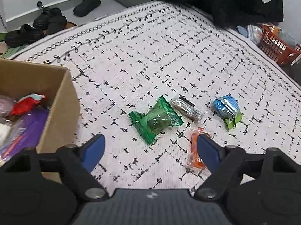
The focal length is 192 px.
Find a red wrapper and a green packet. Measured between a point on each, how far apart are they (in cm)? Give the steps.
Red wrapper: at (27, 103), depth ≈ 21.1 cm
Green packet: at (156, 119), depth ≈ 25.8 cm
Gap in the image plane ≈ 17.0 cm
Depth gap = 25.8 - 21.1 = 4.7 cm
Straight-line distance = √(gap in the image plane² + depth gap²) = √(17.0² + 4.7²) = 17.6 cm
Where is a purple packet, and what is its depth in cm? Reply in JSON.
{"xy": [32, 125], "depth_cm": 19.4}
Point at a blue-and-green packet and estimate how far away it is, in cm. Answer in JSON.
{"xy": [226, 107], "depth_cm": 30.2}
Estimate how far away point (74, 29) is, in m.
0.380
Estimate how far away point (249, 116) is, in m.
0.332
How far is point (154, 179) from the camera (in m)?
0.230
